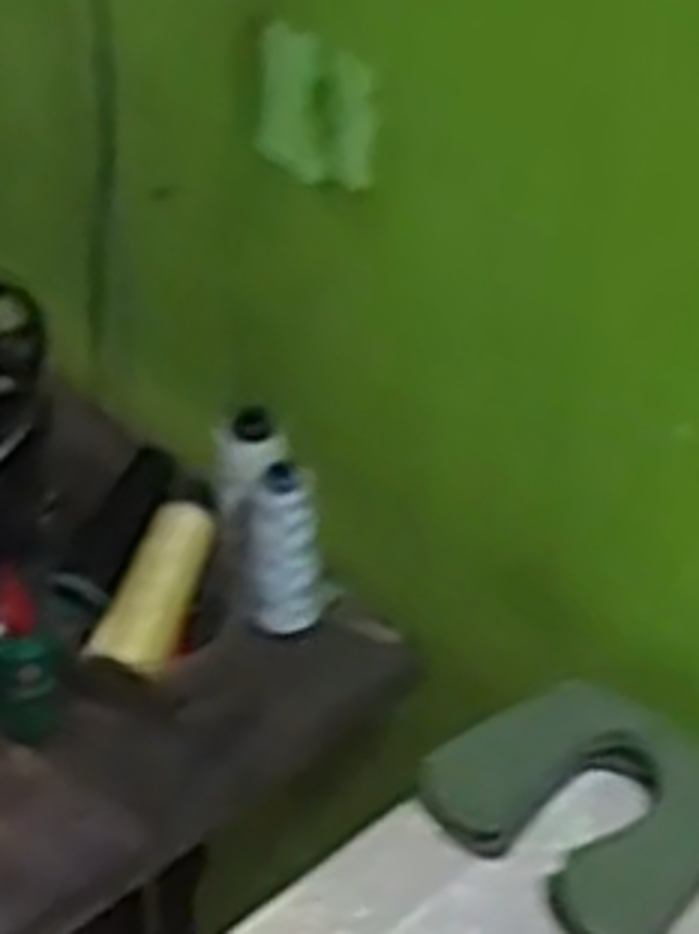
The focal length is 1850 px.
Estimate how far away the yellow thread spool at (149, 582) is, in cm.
110.7
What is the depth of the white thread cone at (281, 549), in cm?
113.2
